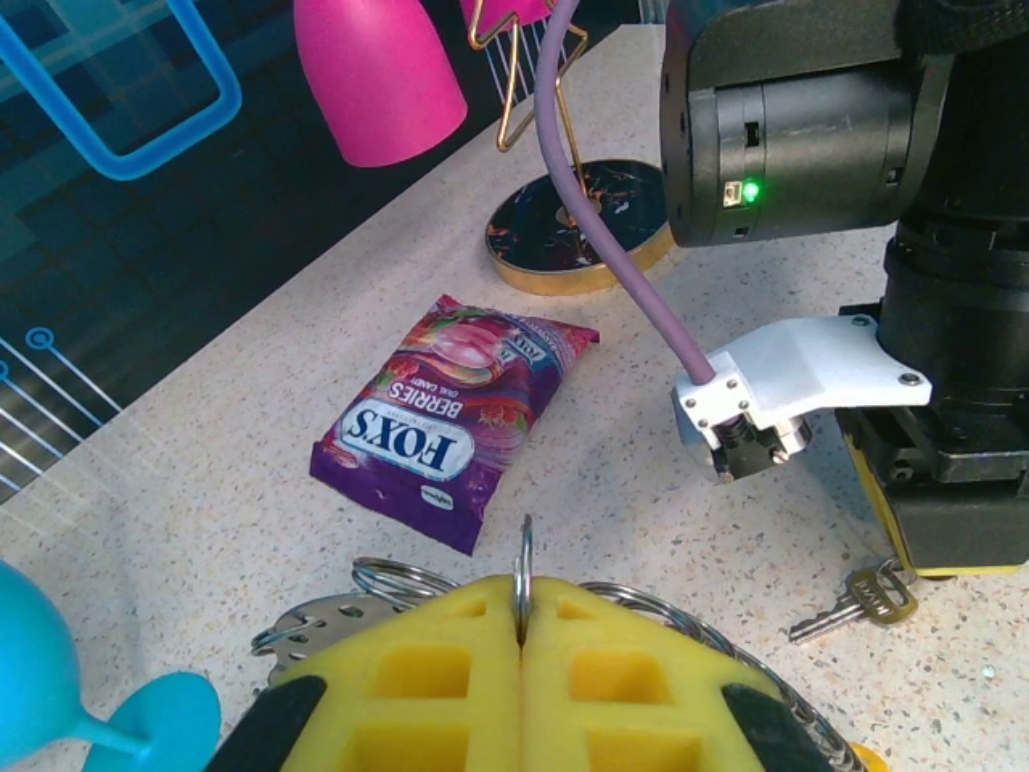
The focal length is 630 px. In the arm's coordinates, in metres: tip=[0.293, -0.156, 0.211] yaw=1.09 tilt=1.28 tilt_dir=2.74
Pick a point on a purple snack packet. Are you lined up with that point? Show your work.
Purple snack packet: at (454, 410)
Where the gripper would land if lowered straight down: below the picture
Error right in the picture ≈ -0.089 m
Error up in the picture ≈ 0.212 m
Picture right, in the arm's axes = (cos(yaw), sin(yaw)) = (cos(1.09), sin(1.09)) = (0.462, 0.887)
Picture up, in the arm's axes = (-sin(yaw), cos(yaw)) = (-0.887, 0.462)
Move = error right × picture right + error up × picture up = -0.089 × (0.462, 0.887) + 0.212 × (-0.887, 0.462) = (-0.229, 0.019) m
Goal = tip + move = (0.293, -0.156) + (-0.229, 0.019) = (0.064, -0.137) m
Distance to move = √((-0.229)² + 0.019²) = 0.230 m
Lined up (within 0.02 m)? 0.230 ≥ 0.02, so no
